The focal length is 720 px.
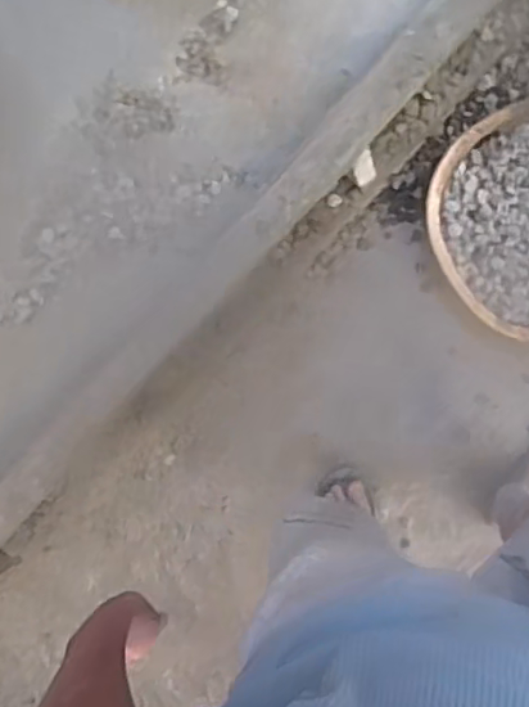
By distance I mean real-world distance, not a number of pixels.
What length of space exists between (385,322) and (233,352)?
0.31 m

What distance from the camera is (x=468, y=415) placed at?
55.01 inches

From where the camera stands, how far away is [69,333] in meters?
1.21

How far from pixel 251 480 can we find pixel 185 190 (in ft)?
1.90

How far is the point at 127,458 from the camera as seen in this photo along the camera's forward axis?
1413 mm

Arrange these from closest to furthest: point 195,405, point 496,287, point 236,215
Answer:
point 236,215 → point 496,287 → point 195,405

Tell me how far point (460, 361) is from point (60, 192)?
76.6 cm

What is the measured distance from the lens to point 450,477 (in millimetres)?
1397

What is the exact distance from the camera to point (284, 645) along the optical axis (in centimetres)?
52.4

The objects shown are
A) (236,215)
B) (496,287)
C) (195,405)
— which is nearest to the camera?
(236,215)

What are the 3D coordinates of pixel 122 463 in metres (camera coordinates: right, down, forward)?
(-0.252, 0.213, 1.412)

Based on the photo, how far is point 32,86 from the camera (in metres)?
1.19

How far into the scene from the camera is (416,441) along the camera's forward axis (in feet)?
4.67

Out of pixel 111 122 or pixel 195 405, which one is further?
pixel 195 405

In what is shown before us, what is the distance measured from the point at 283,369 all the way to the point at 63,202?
19.22 inches

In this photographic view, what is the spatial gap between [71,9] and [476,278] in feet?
2.47

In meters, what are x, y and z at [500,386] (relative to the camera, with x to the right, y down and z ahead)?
(0.474, 0.068, 1.380)

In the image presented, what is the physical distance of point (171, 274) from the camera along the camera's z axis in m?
1.17

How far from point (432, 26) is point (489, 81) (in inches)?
13.31

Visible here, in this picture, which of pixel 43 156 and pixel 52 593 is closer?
pixel 43 156

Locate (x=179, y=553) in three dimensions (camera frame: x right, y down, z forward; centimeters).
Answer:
(-15.8, 40.1, 145.5)

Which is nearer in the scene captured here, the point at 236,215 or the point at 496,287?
the point at 236,215

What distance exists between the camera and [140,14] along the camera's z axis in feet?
3.76
